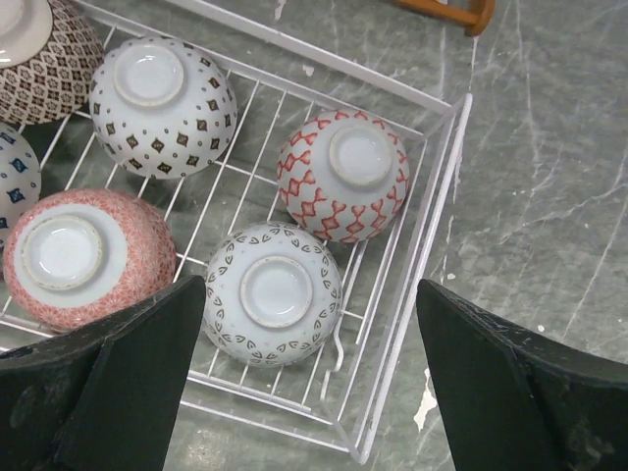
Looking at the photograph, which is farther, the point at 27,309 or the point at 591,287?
the point at 591,287

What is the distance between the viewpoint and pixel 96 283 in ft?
0.823

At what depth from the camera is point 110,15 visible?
1.228 ft

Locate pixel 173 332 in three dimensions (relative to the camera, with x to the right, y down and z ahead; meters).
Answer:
(-0.043, 0.029, 0.118)

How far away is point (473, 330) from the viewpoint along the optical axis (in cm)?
9.9

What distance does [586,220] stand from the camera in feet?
1.407

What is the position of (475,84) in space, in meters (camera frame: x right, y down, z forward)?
(0.185, -0.174, 0.432)

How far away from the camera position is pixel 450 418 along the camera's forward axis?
3.96 inches

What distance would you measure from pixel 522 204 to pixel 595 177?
10.5 cm

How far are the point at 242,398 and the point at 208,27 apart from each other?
36.5 centimetres

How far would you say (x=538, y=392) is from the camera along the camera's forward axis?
0.061 m

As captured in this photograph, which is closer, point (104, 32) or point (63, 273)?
point (63, 273)

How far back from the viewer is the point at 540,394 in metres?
0.060

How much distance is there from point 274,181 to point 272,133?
4.9 centimetres

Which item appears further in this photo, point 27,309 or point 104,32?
point 104,32

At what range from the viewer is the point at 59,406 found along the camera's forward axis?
69 mm

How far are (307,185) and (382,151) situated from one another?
0.062 m

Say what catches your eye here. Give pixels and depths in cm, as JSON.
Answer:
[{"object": "white dish rack", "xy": [453, 147], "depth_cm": 25.6}]
